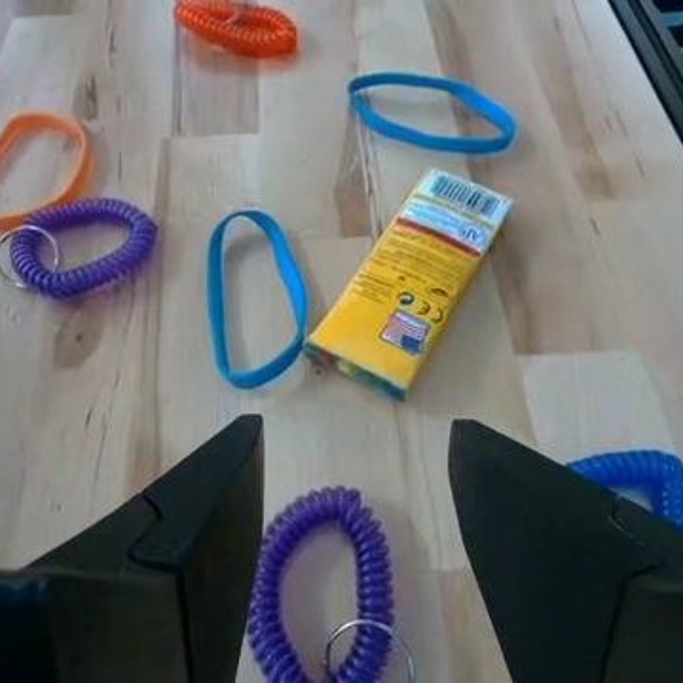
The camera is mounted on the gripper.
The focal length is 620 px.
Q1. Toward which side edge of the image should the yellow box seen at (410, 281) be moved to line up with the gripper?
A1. Left

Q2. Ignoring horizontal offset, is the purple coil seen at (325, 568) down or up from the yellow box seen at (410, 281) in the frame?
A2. Down

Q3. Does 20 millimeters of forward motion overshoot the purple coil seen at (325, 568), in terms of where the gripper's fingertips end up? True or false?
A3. False

